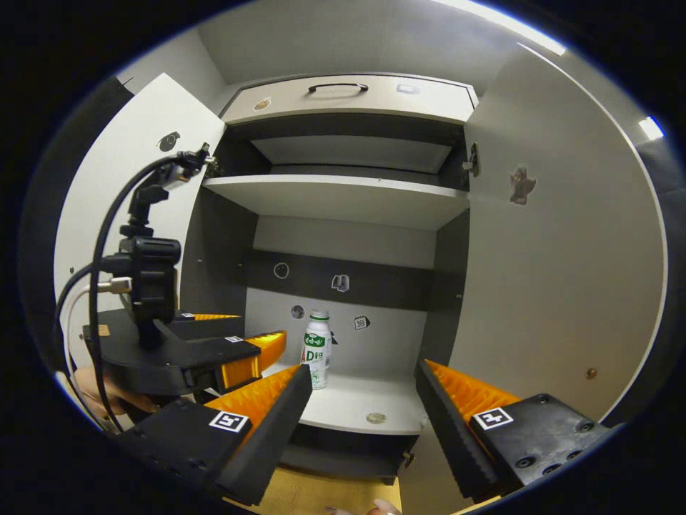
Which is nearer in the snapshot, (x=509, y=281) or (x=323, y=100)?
(x=509, y=281)

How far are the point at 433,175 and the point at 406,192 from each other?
31.5 centimetres

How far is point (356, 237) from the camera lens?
570 mm

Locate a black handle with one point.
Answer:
[340,85]

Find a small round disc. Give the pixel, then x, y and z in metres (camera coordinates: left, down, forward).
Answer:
(375,418), at (-0.054, 0.341, 0.325)

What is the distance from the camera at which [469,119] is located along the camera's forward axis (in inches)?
10.15

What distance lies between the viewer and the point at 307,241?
587 mm

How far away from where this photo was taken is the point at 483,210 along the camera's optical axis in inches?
9.50

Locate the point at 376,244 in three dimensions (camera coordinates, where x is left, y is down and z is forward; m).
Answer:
(-0.082, -0.037, 0.561)

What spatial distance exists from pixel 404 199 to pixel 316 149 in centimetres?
30.8

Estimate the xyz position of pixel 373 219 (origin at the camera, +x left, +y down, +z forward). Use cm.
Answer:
(-7.1, -10.1, 52.9)

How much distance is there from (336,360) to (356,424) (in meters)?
0.25

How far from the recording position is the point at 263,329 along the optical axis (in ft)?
1.92

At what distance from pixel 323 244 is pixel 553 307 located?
0.52 metres

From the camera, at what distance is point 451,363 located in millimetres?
265

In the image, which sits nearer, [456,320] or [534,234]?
[534,234]

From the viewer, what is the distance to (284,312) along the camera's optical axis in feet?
1.90

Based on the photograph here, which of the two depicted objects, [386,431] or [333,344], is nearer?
[386,431]

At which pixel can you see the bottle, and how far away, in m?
[316,349], 0.432 m

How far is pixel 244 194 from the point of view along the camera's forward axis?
0.43 meters
